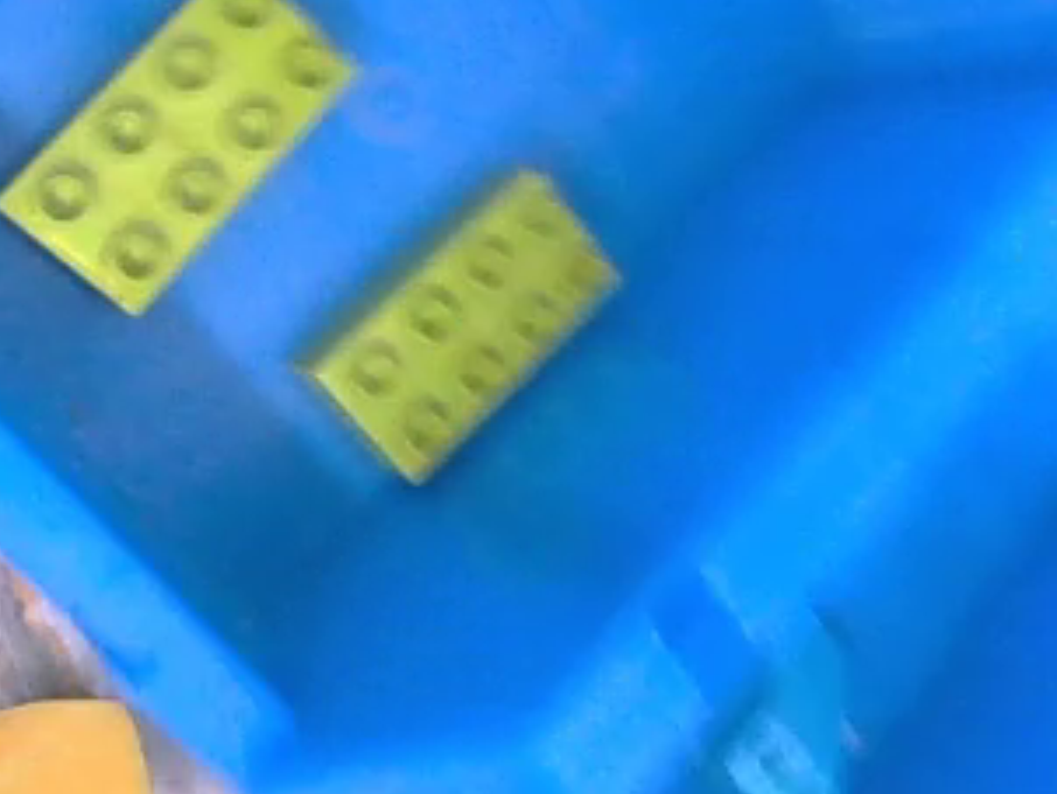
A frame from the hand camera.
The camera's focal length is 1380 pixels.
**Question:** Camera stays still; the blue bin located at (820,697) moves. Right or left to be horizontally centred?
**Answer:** left

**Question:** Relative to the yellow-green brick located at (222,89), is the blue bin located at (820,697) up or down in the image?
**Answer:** down

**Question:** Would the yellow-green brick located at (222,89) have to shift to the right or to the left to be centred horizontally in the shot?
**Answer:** right

